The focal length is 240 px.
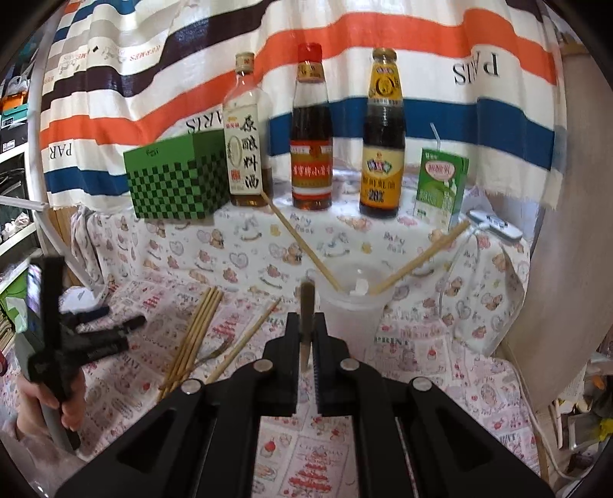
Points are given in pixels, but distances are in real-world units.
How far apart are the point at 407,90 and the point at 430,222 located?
197 millimetres

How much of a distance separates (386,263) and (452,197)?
133 millimetres

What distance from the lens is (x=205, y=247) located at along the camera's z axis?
0.377m

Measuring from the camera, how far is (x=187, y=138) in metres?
0.260

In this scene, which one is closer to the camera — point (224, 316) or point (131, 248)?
point (224, 316)

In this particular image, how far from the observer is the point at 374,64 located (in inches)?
8.53

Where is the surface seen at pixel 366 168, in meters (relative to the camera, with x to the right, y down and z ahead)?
(0.081, -0.120, 0.288)

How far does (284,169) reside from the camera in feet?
1.161

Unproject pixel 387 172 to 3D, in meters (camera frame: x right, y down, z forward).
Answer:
(0.105, -0.110, 0.274)

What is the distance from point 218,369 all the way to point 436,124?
0.452 m

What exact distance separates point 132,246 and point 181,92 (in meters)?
0.339

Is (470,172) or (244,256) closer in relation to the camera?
(470,172)

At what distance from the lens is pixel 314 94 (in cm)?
26.6

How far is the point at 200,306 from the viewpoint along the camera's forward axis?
36.1 cm

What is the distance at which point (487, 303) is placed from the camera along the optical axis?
1.031 feet

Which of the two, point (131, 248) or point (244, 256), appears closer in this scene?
point (244, 256)

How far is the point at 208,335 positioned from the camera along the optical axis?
31.1 centimetres

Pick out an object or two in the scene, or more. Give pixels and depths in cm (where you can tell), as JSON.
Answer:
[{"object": "thin flat utensil", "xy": [307, 306]}, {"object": "tablecloth", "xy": [237, 244], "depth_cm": 36.2}, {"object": "clear cup", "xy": [353, 306]}]
